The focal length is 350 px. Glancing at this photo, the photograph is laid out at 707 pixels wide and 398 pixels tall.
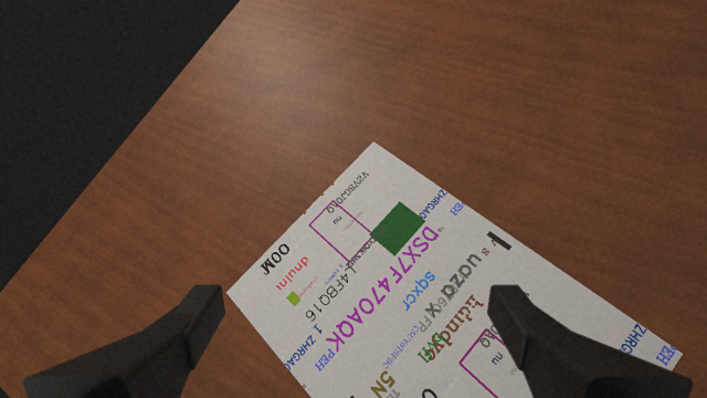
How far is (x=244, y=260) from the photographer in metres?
0.346

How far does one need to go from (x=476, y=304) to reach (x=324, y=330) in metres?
0.129

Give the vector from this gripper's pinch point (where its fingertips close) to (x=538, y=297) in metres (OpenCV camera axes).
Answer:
(0.146, 0.045, 0.162)

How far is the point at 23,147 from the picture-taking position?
1.844m

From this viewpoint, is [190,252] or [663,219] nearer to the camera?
[663,219]

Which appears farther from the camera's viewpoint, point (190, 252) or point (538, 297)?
point (190, 252)

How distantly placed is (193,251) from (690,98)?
0.495 m

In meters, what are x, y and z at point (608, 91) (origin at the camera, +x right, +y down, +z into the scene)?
(0.247, -0.104, 0.341)

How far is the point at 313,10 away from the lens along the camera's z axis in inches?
18.90

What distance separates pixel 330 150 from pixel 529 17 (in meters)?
0.272

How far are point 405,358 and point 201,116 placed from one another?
1.190ft

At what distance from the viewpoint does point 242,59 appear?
1.537 ft

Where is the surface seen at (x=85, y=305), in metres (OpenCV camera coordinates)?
(-0.275, 0.109, 0.361)

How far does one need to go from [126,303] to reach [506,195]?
38.3 centimetres

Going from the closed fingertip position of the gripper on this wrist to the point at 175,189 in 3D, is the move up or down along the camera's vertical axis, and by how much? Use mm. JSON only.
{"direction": "up", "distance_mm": 44}

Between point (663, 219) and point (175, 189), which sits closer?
point (663, 219)

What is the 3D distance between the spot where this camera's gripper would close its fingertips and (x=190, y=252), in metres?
0.297

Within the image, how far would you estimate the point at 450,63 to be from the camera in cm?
39.5

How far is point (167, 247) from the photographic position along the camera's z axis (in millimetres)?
371

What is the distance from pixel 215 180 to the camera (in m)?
0.394

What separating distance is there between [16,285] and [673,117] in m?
0.687

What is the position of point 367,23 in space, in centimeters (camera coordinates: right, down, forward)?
(1.8, -22.3, 44.8)

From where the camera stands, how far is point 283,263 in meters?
0.336

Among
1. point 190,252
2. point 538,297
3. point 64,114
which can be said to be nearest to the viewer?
point 538,297

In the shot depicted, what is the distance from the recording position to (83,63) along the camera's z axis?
2.047 m

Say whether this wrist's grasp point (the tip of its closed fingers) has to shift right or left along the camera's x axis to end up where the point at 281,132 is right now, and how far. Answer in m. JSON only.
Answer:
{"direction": "left", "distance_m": 0.084}

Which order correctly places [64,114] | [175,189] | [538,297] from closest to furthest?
[538,297], [175,189], [64,114]
